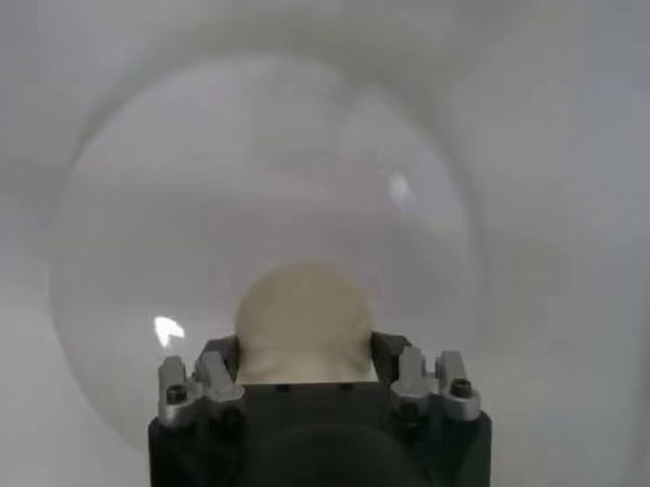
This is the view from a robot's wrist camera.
How far from the camera would you say the plate @ (134, 265) is in cm? Leave out the unit. Answer: 31.9
Measure how far the baozi @ (305, 324) and the plate @ (134, 265) are from each other. In cm, please. Leave out the unit. Answer: 16.6
Please verify whether the lens is less than 10 centimetres from the baozi @ (305, 324). Answer: no
Which one is closer up, the spot at pixel (49, 192) or the spot at pixel (285, 316)? Answer: spot at pixel (285, 316)
what is distance between the spot at pixel (49, 192) and the spot at pixel (347, 183)
In cm, please. Leave out the unit. Answer: 22.9
How far does the spot at pixel (347, 183) lie from the point of view of this shot in cm? Leave out the unit. Answer: 34.7
Between the spot at pixel (581, 58) and the spot at pixel (285, 316), what's the distance in cm? Leave out the unit. Answer: 34.9
